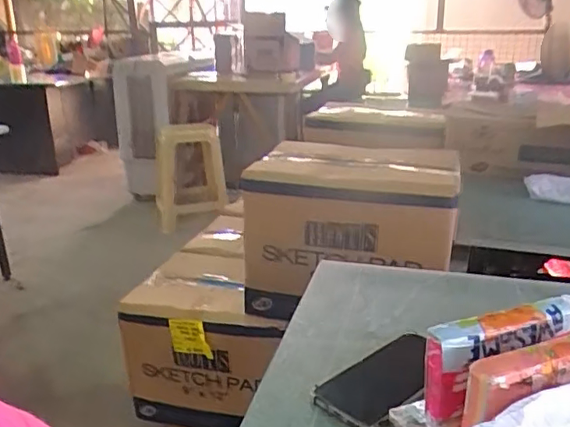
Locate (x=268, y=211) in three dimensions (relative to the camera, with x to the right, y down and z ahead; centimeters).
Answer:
(-3.8, -0.4, 129.3)

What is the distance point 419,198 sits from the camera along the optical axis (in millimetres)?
1216

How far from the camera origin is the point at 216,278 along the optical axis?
164.5 cm

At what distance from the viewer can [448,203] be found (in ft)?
3.929

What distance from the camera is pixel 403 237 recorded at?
127.7cm

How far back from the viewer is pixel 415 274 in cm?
82.9

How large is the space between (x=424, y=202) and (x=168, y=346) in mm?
793

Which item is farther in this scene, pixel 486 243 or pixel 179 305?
pixel 179 305

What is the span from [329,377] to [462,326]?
6.67 inches

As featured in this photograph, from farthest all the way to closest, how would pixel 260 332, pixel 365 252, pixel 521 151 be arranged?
pixel 521 151 → pixel 260 332 → pixel 365 252

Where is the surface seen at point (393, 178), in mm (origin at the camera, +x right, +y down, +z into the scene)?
(267, -87, 1362)

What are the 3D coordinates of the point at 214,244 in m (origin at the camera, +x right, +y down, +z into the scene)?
(-0.247, 0.108, 1.945)

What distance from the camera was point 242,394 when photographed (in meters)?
1.467

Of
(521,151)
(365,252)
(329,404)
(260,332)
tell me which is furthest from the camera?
(521,151)

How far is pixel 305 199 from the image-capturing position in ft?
4.112

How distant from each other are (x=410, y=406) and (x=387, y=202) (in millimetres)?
766

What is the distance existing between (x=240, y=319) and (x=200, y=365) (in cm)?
19.6

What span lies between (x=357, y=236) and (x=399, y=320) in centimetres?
54.8

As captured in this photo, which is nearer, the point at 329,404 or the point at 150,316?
the point at 329,404

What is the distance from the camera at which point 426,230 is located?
1.260 meters

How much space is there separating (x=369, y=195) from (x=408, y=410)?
2.557 feet

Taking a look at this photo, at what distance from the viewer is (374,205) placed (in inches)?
49.07
